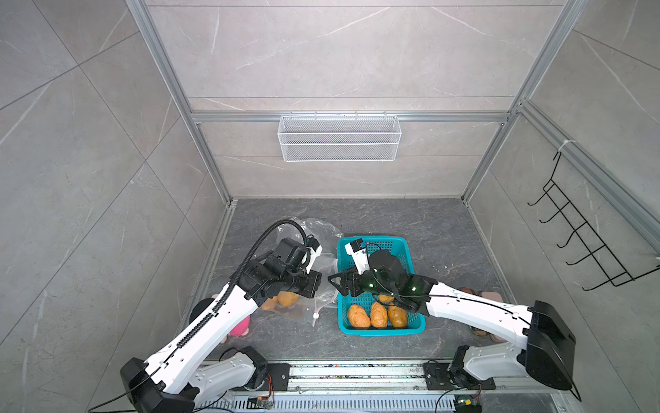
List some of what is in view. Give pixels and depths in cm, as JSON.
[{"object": "metal base rail", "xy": [312, 387], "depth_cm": 74.3}, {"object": "black wire hook rack", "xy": [555, 193], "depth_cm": 78.8}]
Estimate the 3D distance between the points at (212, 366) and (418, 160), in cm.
102.1
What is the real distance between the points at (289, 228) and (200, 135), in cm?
50.3
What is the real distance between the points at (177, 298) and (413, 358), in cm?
83.1
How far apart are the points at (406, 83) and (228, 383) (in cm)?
101.1
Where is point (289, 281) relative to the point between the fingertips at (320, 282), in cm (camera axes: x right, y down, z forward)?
-6.1, -4.1, -15.5
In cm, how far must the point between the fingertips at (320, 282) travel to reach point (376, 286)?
17.6
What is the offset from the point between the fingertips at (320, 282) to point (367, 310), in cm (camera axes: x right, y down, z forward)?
15.2, 11.8, 9.7
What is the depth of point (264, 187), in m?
1.225
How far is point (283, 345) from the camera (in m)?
0.814
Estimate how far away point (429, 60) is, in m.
0.809
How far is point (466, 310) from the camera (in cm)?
49.4
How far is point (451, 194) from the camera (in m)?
1.278
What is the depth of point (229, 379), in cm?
56.2
